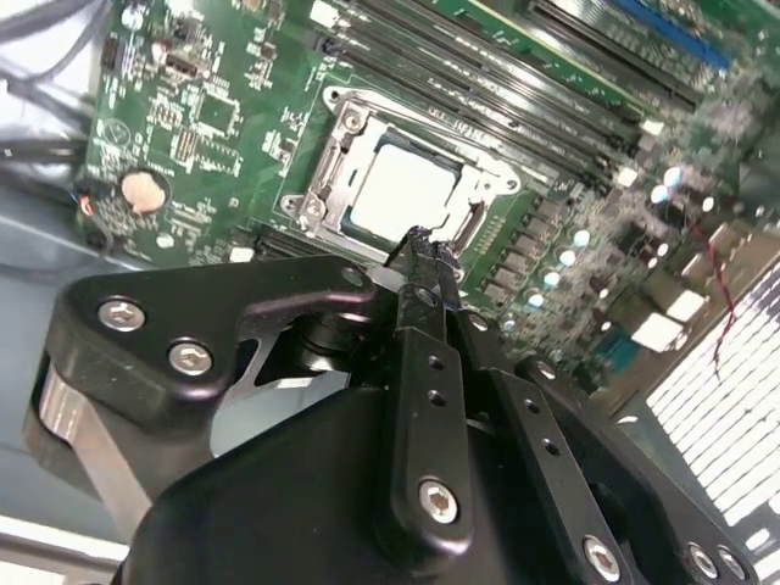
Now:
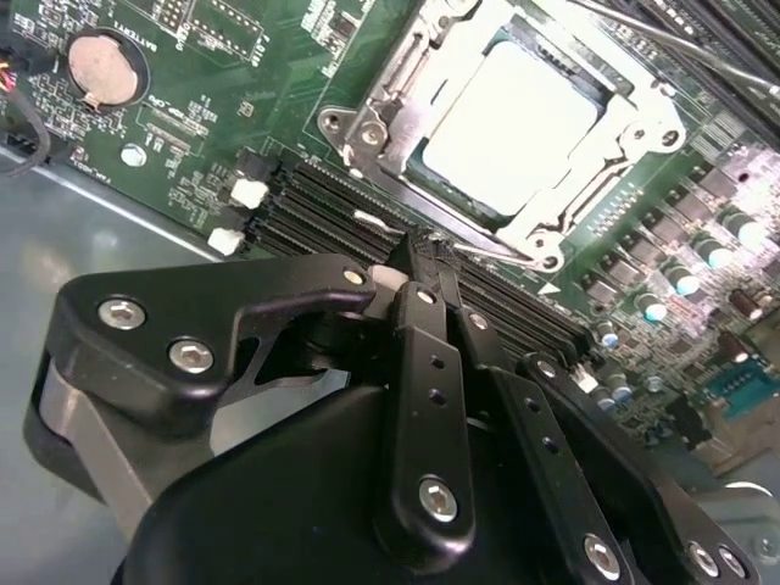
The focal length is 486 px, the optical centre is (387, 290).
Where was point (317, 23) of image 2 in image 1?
[271, 147]
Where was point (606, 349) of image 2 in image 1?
[513, 333]
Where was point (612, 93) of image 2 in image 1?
[462, 164]
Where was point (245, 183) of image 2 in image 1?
[238, 249]
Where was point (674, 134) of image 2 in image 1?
[513, 182]
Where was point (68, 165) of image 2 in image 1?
[124, 252]
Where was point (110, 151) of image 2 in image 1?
[149, 240]
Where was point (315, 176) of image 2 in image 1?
[283, 239]
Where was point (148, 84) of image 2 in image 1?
[170, 196]
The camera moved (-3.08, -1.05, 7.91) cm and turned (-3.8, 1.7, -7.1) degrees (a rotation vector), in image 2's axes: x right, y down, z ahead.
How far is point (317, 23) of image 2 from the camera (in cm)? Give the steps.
Match in image 1: (271, 147)
Lens distortion: small
Without the rotation = (271, 147) rotated by (3.8, -1.7, 7.1) degrees = (274, 95)
Disparity in y = 95 - 23 = 72 px
Pixels from centre = 95 - 290 = -195 px
Depth = (focal length * move down - pixels from centre * move ahead) / disparity = (486 * (-1.05) - (-195) * 7.91) / 72 = (-510.3 - (-1542.45)) / 72 = 1032.15 / 72 = 14.3 cm
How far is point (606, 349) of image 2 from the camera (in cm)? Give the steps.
Match in image 1: (513, 333)
Lens distortion: small
Without the rotation = (513, 333) rotated by (3.8, -1.7, 7.1) degrees = (493, 315)
Disparity in x = 493 - 606 = -113 px
Pixels from centre = 493 - 387 = 106 px
Depth = (focal length * move right - pixels from centre * move ahead) / disparity = (486 * (-3.08) - 106 * 7.91) / (-113) = (-1496.88 - 838.46) / (-113) = -2335.34 / (-113) = 20.7 cm
